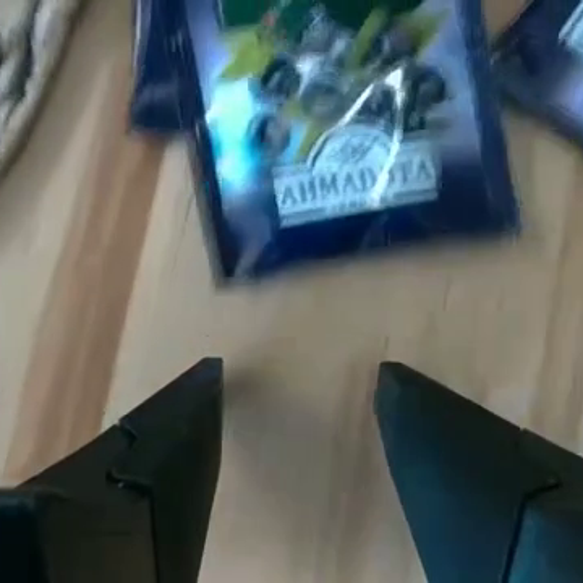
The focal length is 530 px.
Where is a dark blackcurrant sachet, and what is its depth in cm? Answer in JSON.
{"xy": [352, 164], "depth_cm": 10.8}
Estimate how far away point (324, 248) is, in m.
0.11
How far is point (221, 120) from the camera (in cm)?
10.9
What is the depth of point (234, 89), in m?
0.11
